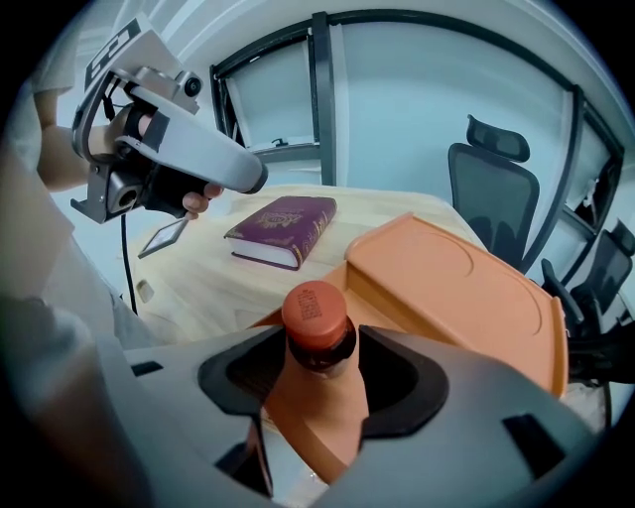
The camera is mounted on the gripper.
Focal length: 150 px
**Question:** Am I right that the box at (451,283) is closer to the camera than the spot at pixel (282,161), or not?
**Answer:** Yes.

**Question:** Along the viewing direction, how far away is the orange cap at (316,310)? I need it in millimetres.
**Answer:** 83

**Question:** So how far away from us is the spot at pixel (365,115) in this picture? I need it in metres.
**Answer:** 0.668

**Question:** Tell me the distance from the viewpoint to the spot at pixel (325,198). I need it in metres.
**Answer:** 0.365

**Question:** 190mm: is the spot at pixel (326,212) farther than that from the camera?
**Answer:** Yes.

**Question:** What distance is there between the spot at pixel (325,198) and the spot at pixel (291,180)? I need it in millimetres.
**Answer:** 840

